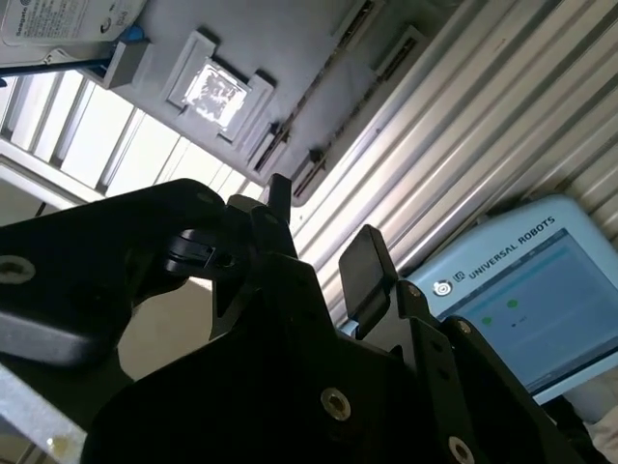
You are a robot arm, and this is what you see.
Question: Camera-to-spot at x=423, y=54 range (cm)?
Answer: The camera is 27.5 centimetres from the spot at x=423, y=54.

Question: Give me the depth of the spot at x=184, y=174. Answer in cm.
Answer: It's 31.9 centimetres away.

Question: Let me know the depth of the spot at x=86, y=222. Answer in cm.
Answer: About 8.0 centimetres from the camera.

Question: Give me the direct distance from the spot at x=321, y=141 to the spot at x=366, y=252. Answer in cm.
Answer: Roughly 17.4 centimetres in a straight line.

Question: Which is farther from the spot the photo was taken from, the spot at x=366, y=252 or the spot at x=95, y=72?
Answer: The spot at x=95, y=72, I'd say.

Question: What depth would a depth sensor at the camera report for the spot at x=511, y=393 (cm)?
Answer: Its depth is about 8.8 centimetres.

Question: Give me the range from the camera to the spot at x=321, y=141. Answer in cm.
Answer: The spot at x=321, y=141 sits about 29.6 centimetres away.

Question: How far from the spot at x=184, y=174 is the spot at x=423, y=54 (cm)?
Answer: About 20.8 centimetres apart.

